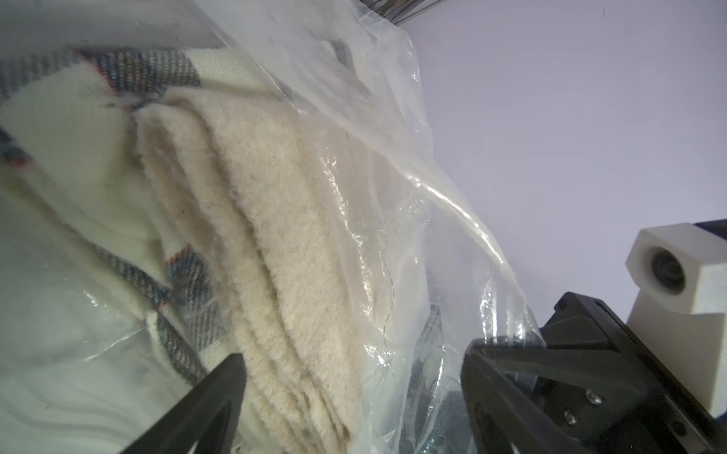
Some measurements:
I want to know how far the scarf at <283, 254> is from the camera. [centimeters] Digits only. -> 15
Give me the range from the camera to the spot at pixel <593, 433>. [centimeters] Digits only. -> 15
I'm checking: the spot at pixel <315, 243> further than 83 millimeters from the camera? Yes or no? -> Yes
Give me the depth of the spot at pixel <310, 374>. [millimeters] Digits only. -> 165
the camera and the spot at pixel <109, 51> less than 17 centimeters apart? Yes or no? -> Yes
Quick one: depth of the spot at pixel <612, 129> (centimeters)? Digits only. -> 49
